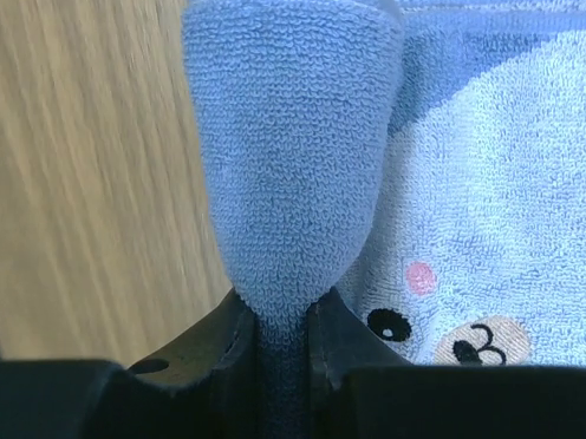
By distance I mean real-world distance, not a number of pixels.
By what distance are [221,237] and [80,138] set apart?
0.078 meters

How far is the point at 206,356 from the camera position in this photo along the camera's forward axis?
3.13 inches

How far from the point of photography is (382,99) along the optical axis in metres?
0.114

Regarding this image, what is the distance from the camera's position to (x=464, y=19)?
0.132 m

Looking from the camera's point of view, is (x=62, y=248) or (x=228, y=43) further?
(x=62, y=248)

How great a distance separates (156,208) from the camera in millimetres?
164

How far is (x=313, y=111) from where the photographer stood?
10.5 centimetres

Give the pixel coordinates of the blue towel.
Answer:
(291, 143)

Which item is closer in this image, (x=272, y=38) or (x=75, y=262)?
(x=272, y=38)

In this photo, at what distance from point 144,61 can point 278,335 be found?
100mm

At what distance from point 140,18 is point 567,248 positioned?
15.4 cm

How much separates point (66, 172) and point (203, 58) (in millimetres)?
86

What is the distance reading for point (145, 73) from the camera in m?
0.153

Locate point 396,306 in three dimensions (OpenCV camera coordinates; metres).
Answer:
(0.034, 0.029, 0.154)

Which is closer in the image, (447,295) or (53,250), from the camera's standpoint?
(447,295)

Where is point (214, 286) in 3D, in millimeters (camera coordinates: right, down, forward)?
(-28, 24, 168)

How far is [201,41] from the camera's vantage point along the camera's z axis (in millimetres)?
106

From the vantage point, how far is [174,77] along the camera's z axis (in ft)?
0.498
